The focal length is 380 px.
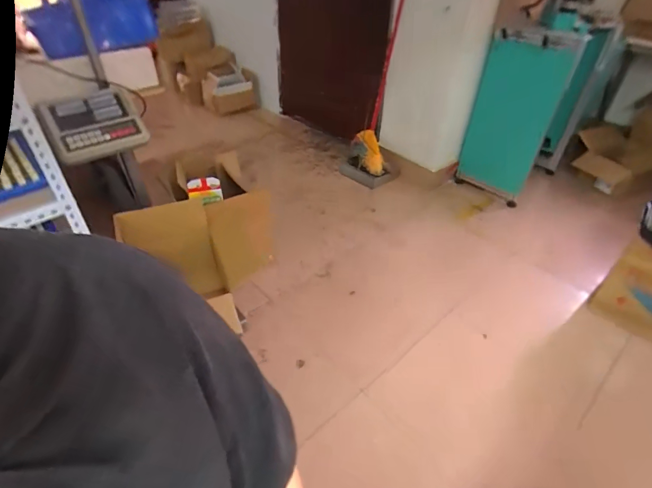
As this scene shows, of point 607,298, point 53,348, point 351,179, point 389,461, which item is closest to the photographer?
point 53,348

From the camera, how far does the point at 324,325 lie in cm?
139.3

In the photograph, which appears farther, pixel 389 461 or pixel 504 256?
pixel 504 256

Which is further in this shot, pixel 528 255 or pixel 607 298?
pixel 528 255

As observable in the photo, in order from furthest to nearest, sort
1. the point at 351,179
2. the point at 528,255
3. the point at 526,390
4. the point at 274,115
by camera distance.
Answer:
1. the point at 274,115
2. the point at 351,179
3. the point at 528,255
4. the point at 526,390

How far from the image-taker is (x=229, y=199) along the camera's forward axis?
129.8cm

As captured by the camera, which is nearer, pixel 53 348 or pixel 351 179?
pixel 53 348

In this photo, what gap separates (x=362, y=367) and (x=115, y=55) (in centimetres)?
121.4

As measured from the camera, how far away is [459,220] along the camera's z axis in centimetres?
178.8

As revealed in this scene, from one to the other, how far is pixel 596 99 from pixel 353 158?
1411 mm

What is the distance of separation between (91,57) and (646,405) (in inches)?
96.47

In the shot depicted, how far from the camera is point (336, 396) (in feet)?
3.83

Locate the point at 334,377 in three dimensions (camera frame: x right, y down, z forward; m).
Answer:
(0.028, 0.433, 1.215)

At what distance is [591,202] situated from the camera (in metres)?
1.74

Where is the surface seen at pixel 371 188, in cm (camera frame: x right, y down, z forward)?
(24.5, -29.8, 200.5)

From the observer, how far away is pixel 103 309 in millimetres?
167

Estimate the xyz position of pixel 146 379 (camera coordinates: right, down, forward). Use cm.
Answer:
(-8.3, 6.2, 17.3)

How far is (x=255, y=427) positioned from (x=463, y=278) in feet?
4.47

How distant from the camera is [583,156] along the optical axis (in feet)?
5.94

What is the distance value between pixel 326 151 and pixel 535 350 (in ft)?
4.80

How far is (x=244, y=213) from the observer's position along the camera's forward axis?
1274 millimetres

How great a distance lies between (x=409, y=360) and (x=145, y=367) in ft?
3.85

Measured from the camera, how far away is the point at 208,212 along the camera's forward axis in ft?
4.16
